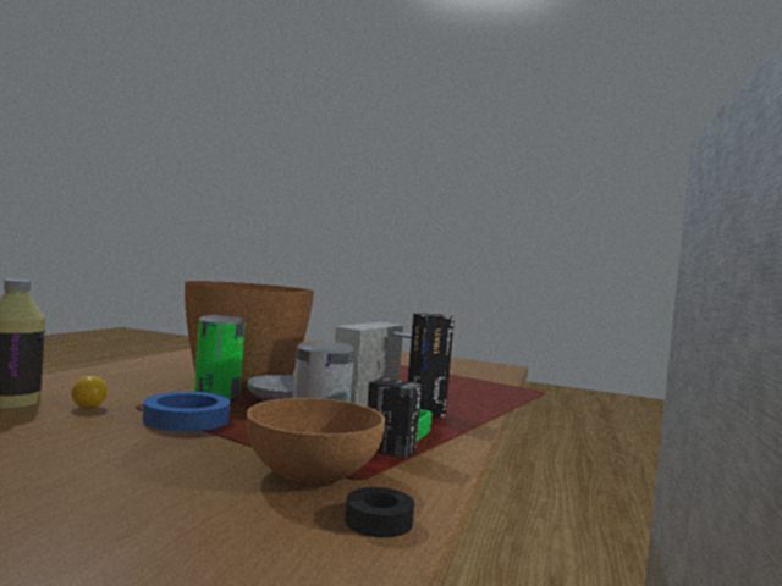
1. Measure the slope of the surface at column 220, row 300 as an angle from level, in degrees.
85
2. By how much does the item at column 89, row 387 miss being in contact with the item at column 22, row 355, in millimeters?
49
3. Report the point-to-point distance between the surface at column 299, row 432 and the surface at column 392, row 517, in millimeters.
115
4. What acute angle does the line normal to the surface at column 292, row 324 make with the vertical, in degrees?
81
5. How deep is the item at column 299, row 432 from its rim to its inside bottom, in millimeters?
58
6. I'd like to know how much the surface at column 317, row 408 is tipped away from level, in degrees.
85
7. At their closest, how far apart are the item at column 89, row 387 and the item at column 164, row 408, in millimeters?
67
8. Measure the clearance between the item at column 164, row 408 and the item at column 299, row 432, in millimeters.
119
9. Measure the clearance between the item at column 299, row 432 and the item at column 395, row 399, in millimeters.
29
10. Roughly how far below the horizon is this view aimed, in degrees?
3
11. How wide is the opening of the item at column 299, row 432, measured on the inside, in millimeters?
134
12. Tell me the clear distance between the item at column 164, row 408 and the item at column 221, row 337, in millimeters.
40
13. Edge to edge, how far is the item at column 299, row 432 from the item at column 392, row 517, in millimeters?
30
